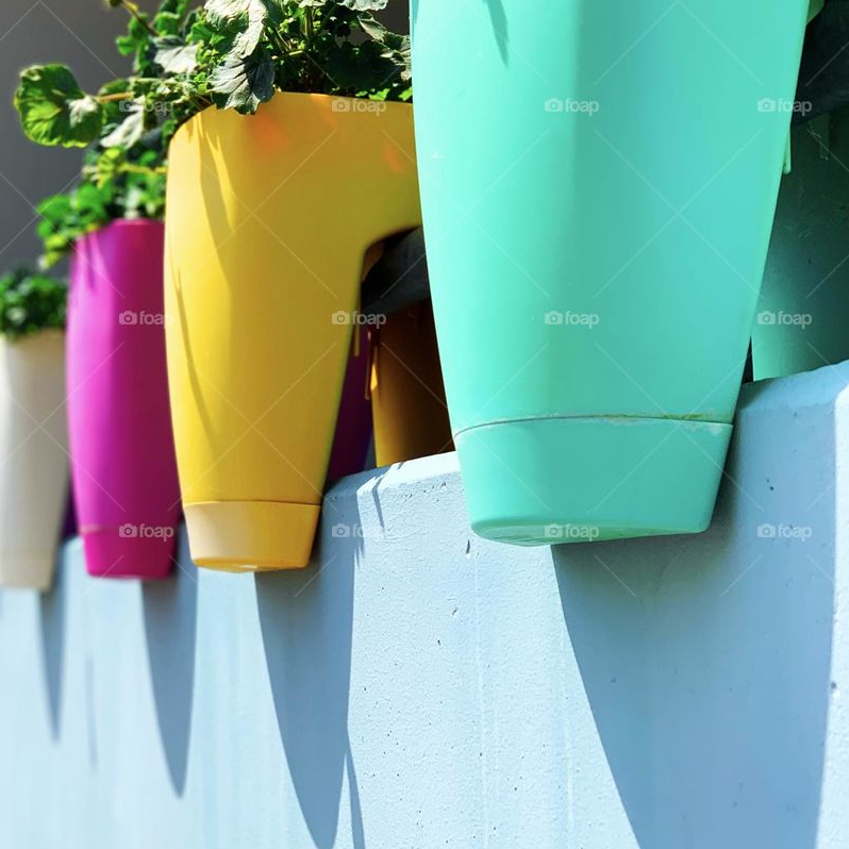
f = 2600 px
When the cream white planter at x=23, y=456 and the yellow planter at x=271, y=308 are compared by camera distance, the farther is the cream white planter.
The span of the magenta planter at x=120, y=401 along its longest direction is 0.29 meters.
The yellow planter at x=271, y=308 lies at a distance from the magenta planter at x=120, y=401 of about 0.47 meters.
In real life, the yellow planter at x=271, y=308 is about 0.31 meters long.
